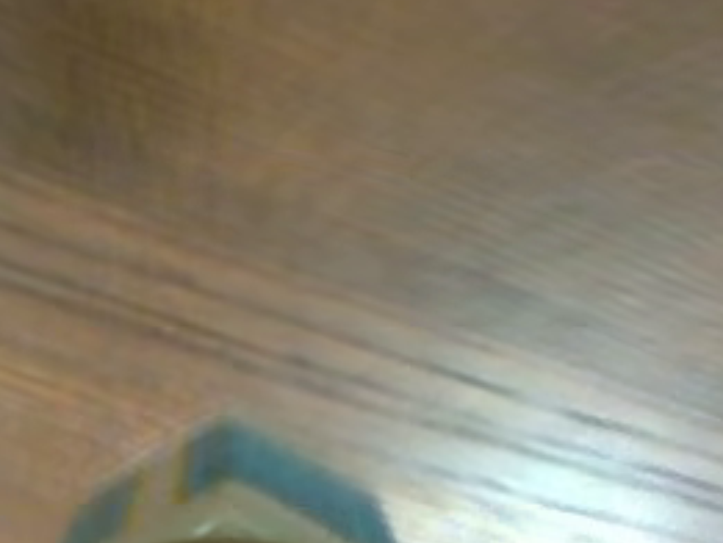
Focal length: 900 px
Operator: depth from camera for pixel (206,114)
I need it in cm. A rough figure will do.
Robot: 15 cm.
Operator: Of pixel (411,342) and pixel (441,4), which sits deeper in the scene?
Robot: Pixel (411,342).
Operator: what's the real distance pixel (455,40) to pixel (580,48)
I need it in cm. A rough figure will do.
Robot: 2 cm.
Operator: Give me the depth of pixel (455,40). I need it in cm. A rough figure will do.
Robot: 15 cm.
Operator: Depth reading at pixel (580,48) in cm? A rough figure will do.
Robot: 16 cm.
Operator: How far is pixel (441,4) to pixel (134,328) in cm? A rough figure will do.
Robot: 8 cm.
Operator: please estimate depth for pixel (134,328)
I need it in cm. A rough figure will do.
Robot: 16 cm.
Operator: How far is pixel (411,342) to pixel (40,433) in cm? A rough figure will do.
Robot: 7 cm.
